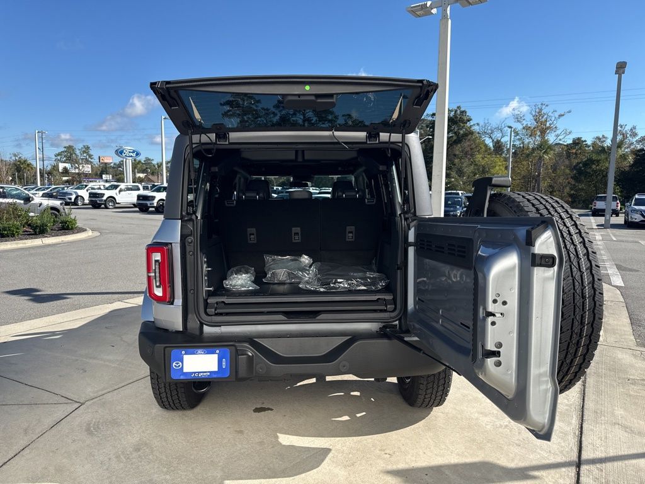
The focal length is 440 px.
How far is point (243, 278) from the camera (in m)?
3.395
